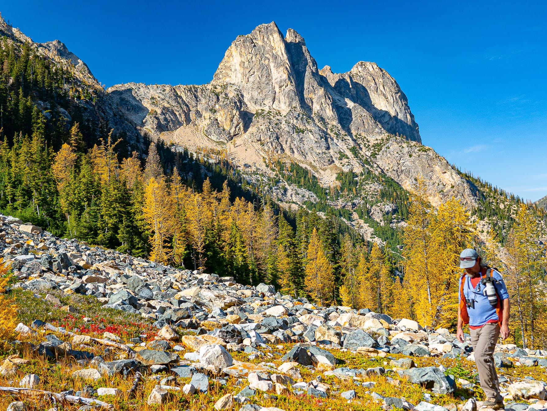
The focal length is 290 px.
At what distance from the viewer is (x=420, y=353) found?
10597 millimetres

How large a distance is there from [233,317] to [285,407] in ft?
27.5

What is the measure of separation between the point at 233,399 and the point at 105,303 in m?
10.1

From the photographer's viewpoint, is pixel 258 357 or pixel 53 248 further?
pixel 53 248

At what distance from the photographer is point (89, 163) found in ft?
173

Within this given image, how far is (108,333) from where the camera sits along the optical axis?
8.52m

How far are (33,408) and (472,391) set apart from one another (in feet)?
28.3

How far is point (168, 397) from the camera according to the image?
4879mm

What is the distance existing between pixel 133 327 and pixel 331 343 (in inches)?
285

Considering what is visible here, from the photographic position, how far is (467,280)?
21.5ft

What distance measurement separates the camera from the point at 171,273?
24.6 metres

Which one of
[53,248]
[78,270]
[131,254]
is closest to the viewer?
[78,270]

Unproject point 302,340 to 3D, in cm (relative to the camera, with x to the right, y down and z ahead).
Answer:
(112, 538, 1166)

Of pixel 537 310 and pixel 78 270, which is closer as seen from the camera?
pixel 78 270

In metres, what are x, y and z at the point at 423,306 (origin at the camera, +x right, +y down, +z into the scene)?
(11.02, 7.44, 21.97)

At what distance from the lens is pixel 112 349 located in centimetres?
726

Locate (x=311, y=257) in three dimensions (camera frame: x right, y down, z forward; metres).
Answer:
(6.33, 8.76, 48.88)

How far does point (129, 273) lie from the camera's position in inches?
787

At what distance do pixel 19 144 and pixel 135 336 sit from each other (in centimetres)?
7010

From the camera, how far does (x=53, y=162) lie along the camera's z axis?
55.4 m

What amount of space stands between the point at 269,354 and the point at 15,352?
20.7 ft

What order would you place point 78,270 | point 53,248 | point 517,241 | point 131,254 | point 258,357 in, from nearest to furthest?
point 258,357 → point 78,270 → point 53,248 → point 517,241 → point 131,254

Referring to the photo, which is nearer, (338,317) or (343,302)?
(338,317)
